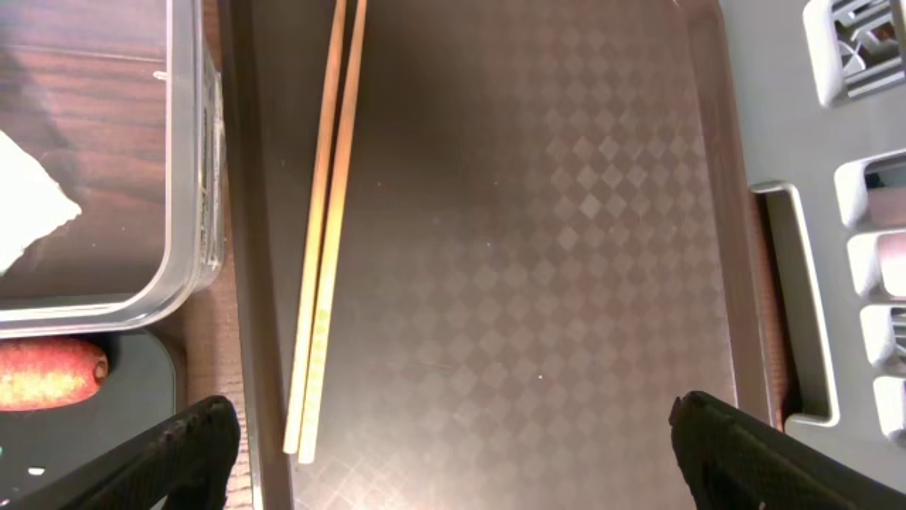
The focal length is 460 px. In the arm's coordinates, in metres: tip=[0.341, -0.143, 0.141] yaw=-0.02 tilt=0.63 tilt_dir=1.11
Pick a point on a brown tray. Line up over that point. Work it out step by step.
Brown tray: pixel (555, 285)
Where the gripper would land: (369, 349)
Gap right in the picture: about 0.105 m
Gap up in the picture: about 0.034 m
Picture right, in the arm's axes = (cos(yaw), sin(yaw)) = (cos(-0.02), sin(-0.02)) = (1.000, -0.020)
Picture up, in the arm's axes = (-sin(yaw), cos(yaw)) = (0.020, 1.000)
Move = gap right * picture right + gap up * picture up = 0.105 * (1.000, -0.020) + 0.034 * (0.020, 1.000) = (0.106, 0.032) m
New position = tip + move = (0.341, -0.143) + (0.106, 0.032) = (0.447, -0.111) m
Length of the move = sqrt(0.106^2 + 0.032^2) = 0.111 m
Lined up before the move (within 0.02 m)? 0.111 >= 0.02, so no
